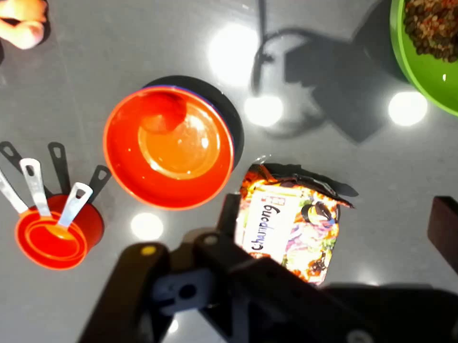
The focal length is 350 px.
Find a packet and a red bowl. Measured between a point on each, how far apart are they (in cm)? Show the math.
Packet: pixel (286, 226), depth ≈ 41.4 cm
Red bowl: pixel (172, 191), depth ≈ 42.4 cm
Gap in the image plane ≈ 14.5 cm
Depth gap = 42.4 − 41.4 = 1.0 cm
Distance = √(gap in the image plane² + depth gap²) = √(14.5² + 1.0²) = 14.5 cm
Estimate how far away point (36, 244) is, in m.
0.451
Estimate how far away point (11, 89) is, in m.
0.409
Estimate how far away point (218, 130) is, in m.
0.406
